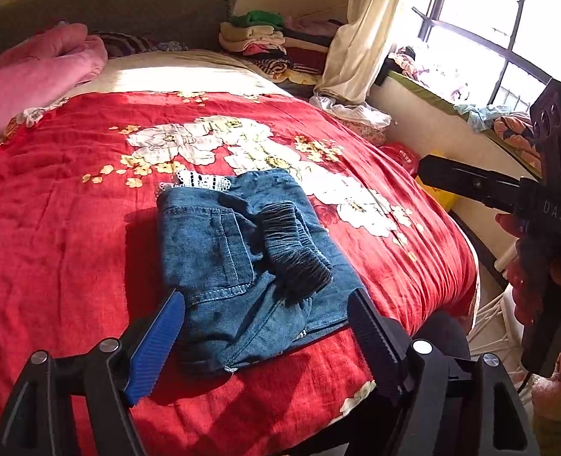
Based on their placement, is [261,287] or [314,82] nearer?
[261,287]

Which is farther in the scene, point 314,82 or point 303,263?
point 314,82

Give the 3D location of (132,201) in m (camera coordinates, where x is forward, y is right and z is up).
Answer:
(0.284, -0.178, 0.032)

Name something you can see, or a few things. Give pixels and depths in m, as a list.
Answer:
- blue denim pants (248, 262): 0.201 m
- elastic waistband (295, 249): 0.216 m
- red floral quilt (50, 232): 0.212 m

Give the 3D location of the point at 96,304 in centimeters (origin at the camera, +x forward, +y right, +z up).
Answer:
(18.3, -15.9, -6.7)

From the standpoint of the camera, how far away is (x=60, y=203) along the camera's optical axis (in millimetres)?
246

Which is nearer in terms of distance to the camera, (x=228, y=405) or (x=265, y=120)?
(x=228, y=405)

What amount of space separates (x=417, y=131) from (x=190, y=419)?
192.4cm

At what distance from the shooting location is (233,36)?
1526 millimetres

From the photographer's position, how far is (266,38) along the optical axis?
4.810 feet

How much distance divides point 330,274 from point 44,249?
0.939 ft

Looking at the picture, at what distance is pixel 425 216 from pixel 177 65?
1.176 metres

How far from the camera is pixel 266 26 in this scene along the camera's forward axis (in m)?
1.461

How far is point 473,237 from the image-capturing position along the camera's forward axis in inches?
52.05

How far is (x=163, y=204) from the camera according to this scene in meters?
0.238

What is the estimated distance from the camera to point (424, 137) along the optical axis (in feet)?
5.035

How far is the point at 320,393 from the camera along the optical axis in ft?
0.678

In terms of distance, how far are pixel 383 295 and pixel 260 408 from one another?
0.622 ft
